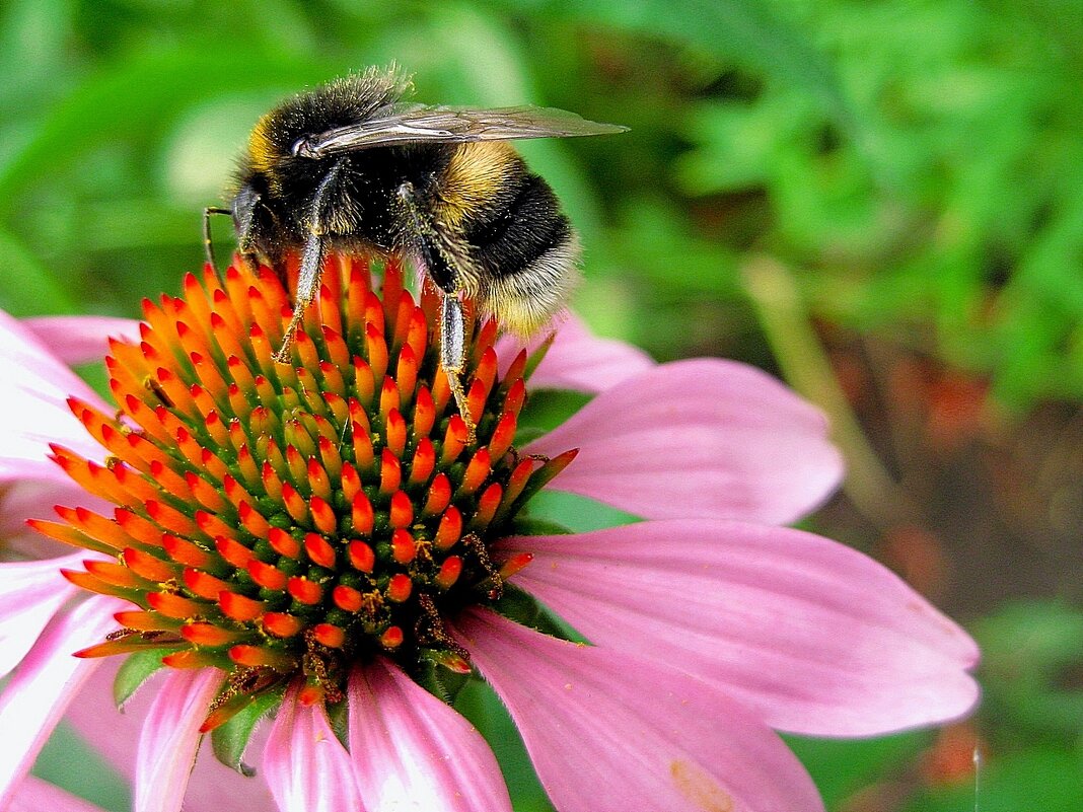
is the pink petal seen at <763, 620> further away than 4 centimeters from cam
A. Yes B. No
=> A. Yes
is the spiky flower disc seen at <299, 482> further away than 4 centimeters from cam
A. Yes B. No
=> A. Yes
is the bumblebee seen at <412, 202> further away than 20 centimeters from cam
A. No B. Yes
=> A. No
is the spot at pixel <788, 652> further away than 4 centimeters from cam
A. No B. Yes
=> B. Yes
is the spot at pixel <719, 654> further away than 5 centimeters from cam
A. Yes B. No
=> A. Yes
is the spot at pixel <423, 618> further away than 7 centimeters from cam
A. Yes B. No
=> A. Yes
